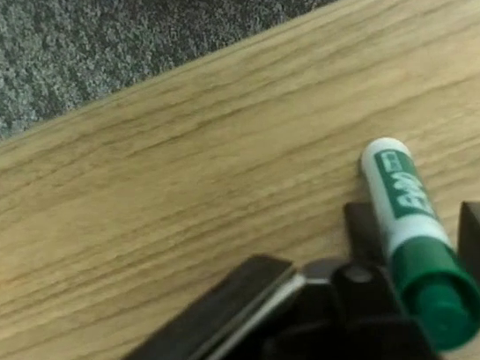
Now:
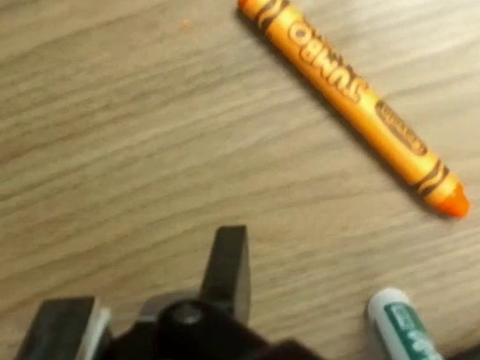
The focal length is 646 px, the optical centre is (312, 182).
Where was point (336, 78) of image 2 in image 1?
out of view
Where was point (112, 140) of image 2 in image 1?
[445, 207]
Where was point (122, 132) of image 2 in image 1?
[457, 199]
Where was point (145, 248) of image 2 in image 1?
hidden
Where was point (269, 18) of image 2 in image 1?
out of view
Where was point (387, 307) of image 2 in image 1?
out of view
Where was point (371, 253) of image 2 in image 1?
out of view
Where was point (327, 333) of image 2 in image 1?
out of view
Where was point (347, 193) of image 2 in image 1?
out of view
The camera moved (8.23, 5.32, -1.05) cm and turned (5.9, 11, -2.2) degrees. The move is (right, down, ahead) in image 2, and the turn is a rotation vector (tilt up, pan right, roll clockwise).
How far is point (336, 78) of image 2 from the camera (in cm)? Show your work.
Match in image 1: out of view, so can't triangulate
Estimated depth ~ 24.0 cm
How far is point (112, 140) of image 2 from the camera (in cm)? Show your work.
Match in image 1: (445, 207)
Lens distortion: small
With the camera's turn undone = (445, 207) rotated by (-5.9, -11, 2.2) degrees = (317, 276)
Parallax in x = 317 - 112 = 205 px
Pixels from centre = 317 - 312 = 5 px
Depth = (focal length * move right - pixels from centre * move ahead) / parallax = (646 * 8.23 - 5 * (-1.05)) / 205 = (5316.58 - (-5.25)) / 205 = 5321.83 / 205 = 26.0 cm
